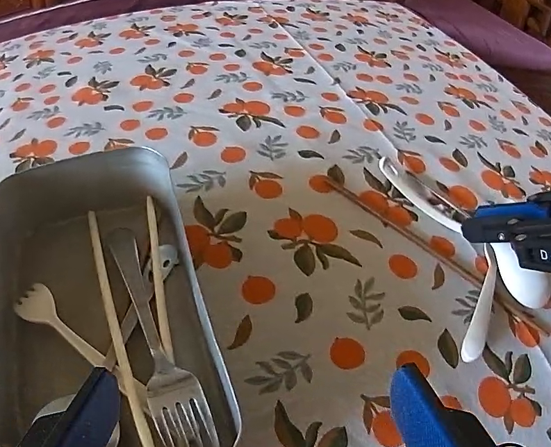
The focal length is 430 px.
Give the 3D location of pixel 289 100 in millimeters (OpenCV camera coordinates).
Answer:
(15, -126, 426)

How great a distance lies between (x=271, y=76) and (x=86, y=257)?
29.8cm

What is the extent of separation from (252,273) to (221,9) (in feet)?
1.716

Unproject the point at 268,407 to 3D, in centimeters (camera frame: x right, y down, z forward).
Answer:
(-0.3, 9.7, 21.2)

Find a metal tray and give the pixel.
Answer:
(212,343)

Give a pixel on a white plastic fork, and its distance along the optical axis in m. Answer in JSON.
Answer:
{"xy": [48, 318], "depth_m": 0.213}

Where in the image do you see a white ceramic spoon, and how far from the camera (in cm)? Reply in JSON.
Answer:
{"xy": [524, 280], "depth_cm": 26.5}

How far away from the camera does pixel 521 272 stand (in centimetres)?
26.5

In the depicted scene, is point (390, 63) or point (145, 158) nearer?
point (145, 158)

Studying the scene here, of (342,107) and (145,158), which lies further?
(342,107)

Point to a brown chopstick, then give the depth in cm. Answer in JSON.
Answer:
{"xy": [404, 232], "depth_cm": 30.8}

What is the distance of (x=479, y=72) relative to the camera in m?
0.550

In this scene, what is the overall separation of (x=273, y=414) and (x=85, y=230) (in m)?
0.182

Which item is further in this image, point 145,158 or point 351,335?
point 145,158

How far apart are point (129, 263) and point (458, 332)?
8.59 inches

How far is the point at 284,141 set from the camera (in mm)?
374

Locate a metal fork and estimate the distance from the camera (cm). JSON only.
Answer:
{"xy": [162, 364], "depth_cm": 21.1}

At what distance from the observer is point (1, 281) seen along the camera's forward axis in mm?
222

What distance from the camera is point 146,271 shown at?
260 mm

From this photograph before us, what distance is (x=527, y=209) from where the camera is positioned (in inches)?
10.36

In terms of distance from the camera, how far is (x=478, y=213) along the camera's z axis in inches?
11.50

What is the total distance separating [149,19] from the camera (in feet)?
1.920
